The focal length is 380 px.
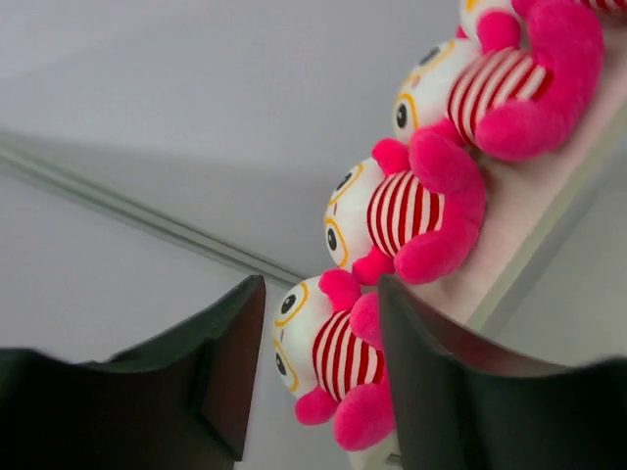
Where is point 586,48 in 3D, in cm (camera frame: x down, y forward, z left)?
(-12.1, 24.4, -17.3)

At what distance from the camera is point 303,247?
2.313ft

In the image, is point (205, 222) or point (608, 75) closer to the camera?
point (608, 75)

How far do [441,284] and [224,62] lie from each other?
41.3 centimetres

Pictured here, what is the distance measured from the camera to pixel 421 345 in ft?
0.272

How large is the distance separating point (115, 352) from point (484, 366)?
46.6 centimetres

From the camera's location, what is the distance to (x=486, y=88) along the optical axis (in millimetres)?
272

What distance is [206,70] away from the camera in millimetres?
523

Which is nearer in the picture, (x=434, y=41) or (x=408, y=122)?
(x=408, y=122)

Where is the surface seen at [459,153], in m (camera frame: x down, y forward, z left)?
(-0.060, 0.280, -0.104)

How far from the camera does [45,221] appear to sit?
1.668 ft

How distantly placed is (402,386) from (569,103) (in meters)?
0.239

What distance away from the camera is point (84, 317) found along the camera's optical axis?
0.442 m

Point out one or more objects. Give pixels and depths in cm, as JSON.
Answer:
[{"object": "end striped toy", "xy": [327, 357], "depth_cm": 30.4}]

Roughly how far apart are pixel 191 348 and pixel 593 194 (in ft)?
2.099

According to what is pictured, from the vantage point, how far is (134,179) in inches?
23.52

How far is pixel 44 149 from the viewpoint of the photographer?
0.553 m

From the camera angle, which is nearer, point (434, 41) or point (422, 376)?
point (422, 376)
